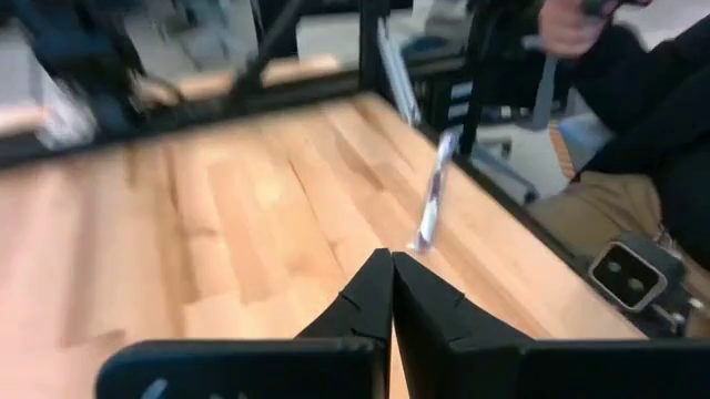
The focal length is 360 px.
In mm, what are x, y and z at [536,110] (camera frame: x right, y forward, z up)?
(637, 1277, 330)

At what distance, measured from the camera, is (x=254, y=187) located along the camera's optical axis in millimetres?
401

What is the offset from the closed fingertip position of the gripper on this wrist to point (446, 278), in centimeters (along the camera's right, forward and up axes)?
(6.7, 20.3, -4.7)

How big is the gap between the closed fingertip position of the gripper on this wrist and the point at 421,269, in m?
0.020

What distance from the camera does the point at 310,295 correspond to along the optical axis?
11.80 inches

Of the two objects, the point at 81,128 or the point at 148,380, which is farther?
the point at 81,128

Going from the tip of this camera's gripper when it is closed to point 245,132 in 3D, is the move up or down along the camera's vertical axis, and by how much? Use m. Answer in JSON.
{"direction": "up", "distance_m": 0.114}

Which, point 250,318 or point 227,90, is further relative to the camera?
point 227,90

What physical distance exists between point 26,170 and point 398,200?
439mm

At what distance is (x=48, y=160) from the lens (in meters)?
0.428

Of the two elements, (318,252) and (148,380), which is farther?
(318,252)

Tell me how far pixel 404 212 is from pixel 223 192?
0.198 metres

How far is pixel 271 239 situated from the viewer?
34.4 cm

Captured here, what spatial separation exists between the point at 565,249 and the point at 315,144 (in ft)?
1.000

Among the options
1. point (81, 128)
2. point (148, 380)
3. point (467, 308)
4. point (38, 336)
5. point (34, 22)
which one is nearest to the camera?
point (148, 380)

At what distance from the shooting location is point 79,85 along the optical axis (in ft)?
1.332

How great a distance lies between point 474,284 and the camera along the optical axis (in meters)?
0.309

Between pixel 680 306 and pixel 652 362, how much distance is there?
31.0cm

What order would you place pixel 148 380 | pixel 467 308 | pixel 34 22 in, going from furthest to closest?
pixel 34 22 > pixel 467 308 > pixel 148 380

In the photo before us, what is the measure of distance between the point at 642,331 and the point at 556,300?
2.48 inches

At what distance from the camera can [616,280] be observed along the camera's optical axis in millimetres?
285

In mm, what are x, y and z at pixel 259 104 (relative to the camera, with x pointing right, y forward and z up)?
(-141, 508, 139)

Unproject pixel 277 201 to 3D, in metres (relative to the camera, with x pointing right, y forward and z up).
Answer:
(-0.086, 0.386, 0.001)

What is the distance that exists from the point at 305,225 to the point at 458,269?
152 millimetres

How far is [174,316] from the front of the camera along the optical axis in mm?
284

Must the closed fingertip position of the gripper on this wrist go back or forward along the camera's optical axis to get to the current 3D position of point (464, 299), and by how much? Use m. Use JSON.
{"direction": "back", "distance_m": 0.036}

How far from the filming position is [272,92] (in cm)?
53.5
